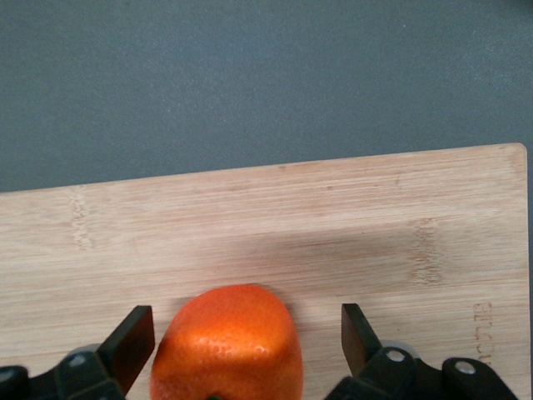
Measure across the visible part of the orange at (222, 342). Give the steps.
Physical size: about 5.8 cm
Edge pixels: (161, 342), (298, 342)
Apparent size = 298 - 161 = 137 px
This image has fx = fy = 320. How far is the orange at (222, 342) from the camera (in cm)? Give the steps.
Depth = focal length * physical size / apparent size = 320 * 5.8 / 137 = 13.5 cm
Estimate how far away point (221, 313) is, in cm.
13.7
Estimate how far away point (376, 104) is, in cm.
17.7
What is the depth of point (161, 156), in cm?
18.0
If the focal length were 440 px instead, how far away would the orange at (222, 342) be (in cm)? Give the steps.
Depth = focal length * physical size / apparent size = 440 * 5.8 / 137 = 18.6 cm
